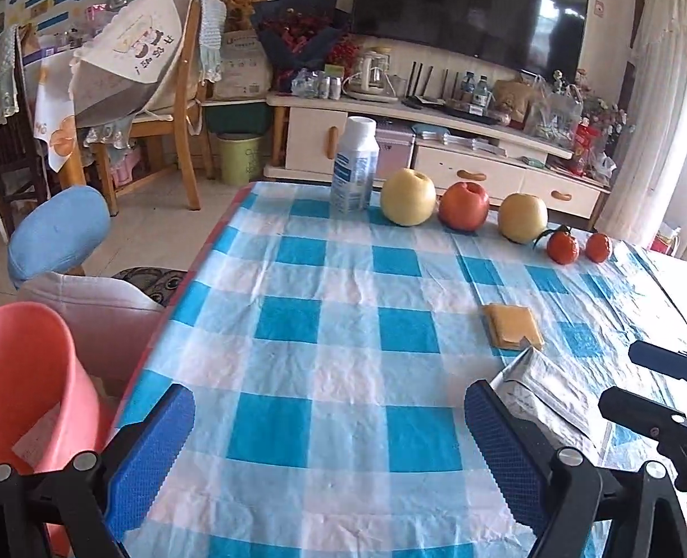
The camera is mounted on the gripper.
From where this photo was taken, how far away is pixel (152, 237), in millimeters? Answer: 1198 millimeters.
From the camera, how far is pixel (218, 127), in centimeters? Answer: 141.4 centimeters.
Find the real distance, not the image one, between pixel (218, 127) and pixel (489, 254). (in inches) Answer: 55.2 inches.
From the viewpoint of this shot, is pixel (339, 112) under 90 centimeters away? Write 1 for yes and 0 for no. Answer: 0
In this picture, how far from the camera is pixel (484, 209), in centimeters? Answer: 46.9 centimeters.
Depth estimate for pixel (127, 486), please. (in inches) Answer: 2.3 inches.
